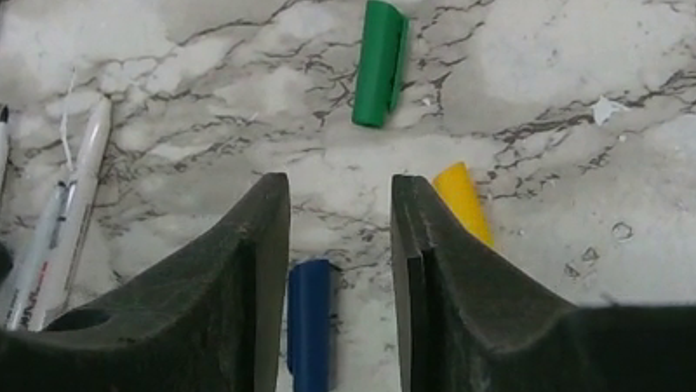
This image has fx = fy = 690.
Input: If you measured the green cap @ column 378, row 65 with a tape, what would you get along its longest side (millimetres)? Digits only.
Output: 41
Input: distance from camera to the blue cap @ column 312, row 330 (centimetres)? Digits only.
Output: 21.0
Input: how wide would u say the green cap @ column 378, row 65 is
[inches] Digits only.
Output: 0.6
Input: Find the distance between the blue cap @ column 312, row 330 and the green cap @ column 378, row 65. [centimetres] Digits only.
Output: 8.5
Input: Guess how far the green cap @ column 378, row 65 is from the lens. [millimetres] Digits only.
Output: 224
